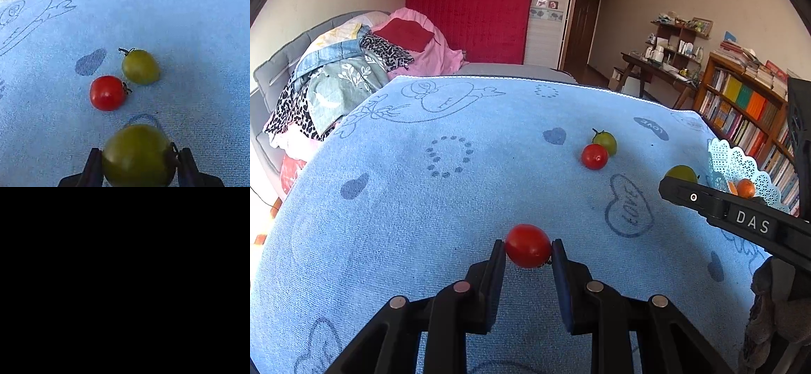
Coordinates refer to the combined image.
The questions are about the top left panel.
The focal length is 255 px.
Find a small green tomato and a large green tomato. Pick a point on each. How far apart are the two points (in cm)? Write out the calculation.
Small green tomato: pixel (140, 66), depth ≈ 20.2 cm
Large green tomato: pixel (139, 160), depth ≈ 10.5 cm
Difference across the image ≈ 5.0 cm
Depth difference = 20.2 - 10.5 = 9.7 cm
Total distance = sqrt(difference across the image^2 + depth difference^2) = sqrt(5.0^2 + 9.7^2) = 10.9 cm
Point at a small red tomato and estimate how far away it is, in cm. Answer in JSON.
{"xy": [107, 92], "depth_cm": 19.4}
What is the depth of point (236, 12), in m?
0.252
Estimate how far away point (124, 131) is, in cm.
11.6
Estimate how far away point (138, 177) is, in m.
0.105
